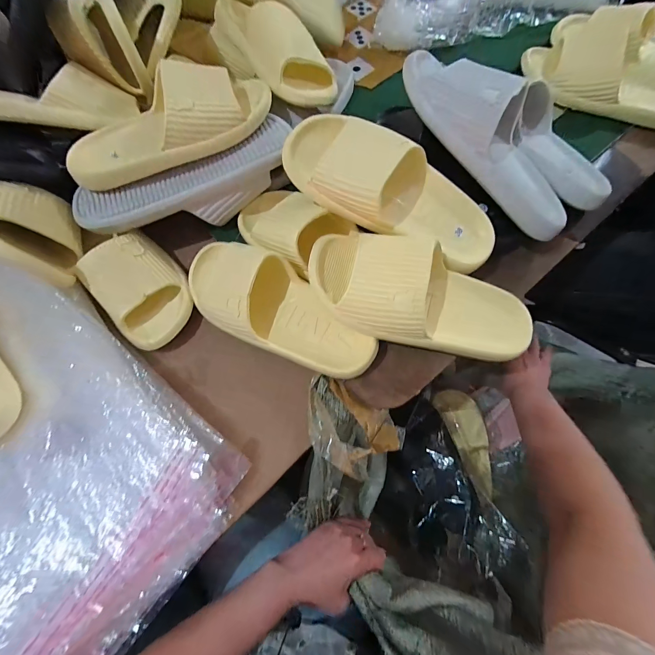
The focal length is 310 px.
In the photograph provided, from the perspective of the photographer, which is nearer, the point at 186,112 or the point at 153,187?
the point at 186,112

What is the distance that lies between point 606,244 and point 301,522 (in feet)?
2.496

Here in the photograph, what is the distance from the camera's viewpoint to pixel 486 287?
35.3 cm

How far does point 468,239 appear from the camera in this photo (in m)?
0.356

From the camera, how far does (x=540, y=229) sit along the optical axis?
0.368 m

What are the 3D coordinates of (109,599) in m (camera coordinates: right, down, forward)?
(-0.193, 0.242, 0.275)

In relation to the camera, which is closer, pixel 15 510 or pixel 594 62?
pixel 15 510

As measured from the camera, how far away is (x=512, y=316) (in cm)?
34.7

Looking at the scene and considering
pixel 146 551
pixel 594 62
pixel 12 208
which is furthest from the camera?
pixel 594 62

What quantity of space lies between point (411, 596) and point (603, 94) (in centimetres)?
72.2

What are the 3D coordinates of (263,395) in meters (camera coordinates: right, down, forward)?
(-0.076, 0.081, 0.368)

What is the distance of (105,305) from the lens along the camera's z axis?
374 mm

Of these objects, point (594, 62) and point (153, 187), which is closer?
point (153, 187)

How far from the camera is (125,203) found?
364 mm

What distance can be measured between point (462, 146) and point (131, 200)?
1.278 ft

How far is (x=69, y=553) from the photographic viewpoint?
0.274 metres

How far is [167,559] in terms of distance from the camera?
0.296 m

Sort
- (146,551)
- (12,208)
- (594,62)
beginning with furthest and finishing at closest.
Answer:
(594,62)
(12,208)
(146,551)

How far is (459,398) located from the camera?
26.81 inches

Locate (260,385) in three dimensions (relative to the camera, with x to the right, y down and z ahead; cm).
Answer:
(-8.0, 6.9, 37.1)

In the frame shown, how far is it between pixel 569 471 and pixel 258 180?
1.616ft

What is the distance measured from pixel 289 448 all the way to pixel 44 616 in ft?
0.791

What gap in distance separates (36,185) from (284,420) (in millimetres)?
397
